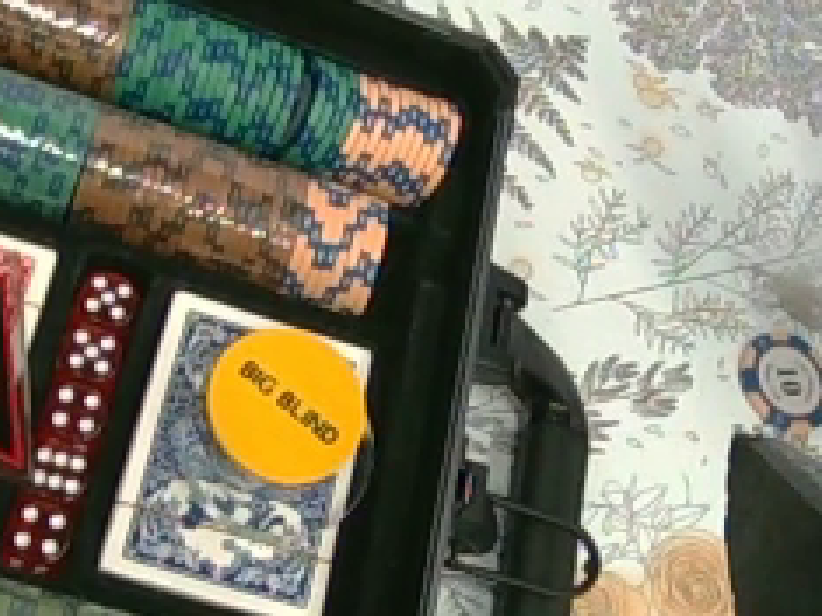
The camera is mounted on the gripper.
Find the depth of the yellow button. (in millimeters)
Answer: 399
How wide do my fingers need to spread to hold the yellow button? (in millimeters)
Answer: 48
